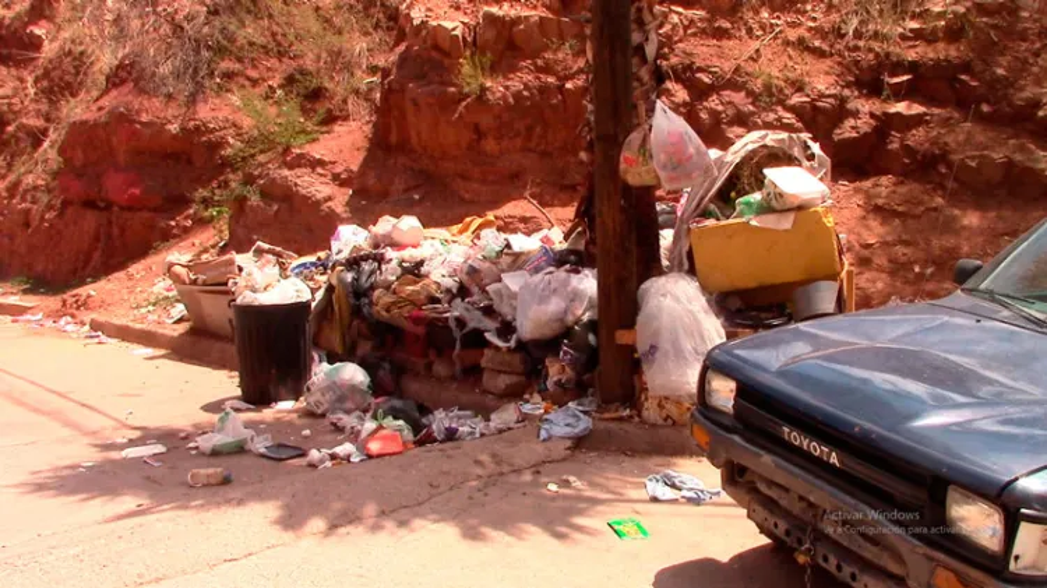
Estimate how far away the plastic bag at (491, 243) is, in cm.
814.1
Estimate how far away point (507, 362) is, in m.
6.771
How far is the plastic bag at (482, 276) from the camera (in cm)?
749.2
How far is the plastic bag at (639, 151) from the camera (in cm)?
582.8
